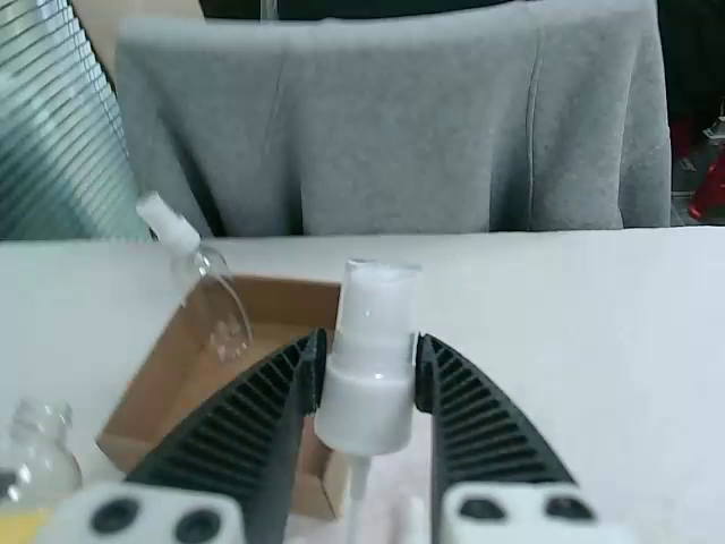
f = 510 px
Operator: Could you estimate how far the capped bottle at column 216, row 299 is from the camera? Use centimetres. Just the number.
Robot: 39.1
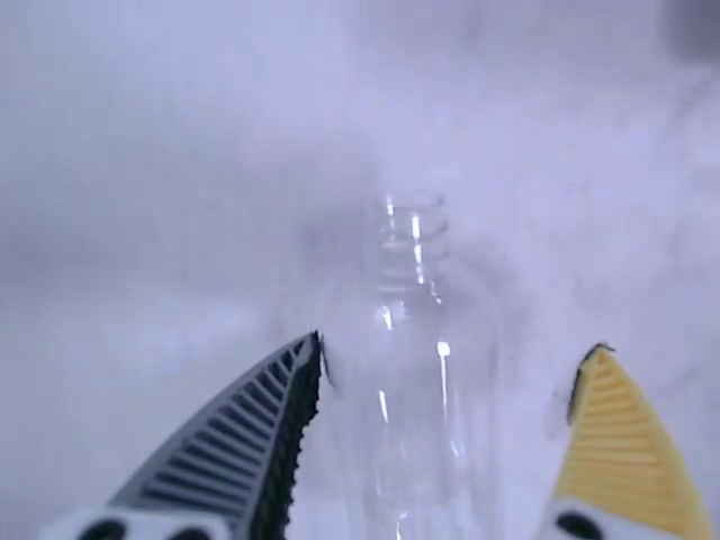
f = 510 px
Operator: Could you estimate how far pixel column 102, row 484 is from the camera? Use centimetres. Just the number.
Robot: 15.9
